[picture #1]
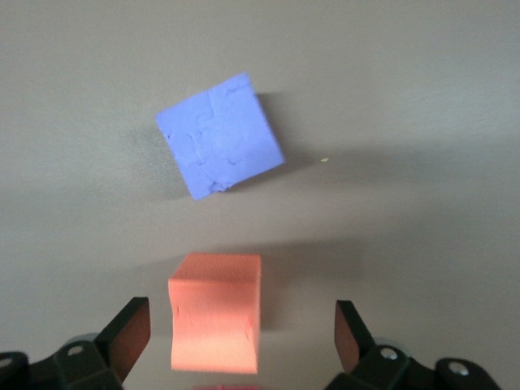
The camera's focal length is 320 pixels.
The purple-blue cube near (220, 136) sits 19 centimetres from the camera.
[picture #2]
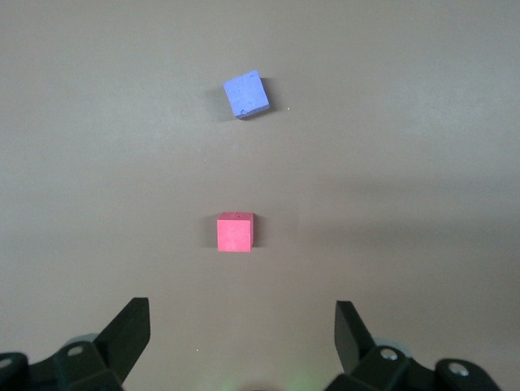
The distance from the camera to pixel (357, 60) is 56 centimetres.
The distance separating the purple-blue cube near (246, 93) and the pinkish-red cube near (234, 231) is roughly 24 centimetres.
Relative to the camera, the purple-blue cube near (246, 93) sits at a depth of 52 centimetres.
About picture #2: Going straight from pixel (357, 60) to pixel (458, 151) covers 25 centimetres.
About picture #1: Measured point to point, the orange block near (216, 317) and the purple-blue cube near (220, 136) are 11 centimetres apart.
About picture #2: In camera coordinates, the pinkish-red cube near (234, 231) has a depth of 56 centimetres.
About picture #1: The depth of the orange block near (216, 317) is 20 centimetres.
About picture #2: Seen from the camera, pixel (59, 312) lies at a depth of 67 centimetres.
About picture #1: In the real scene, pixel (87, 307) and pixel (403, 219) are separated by 28 centimetres, point to point.
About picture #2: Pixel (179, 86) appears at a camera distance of 58 centimetres.
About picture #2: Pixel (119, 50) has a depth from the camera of 57 centimetres.
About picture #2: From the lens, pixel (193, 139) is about 59 centimetres away.
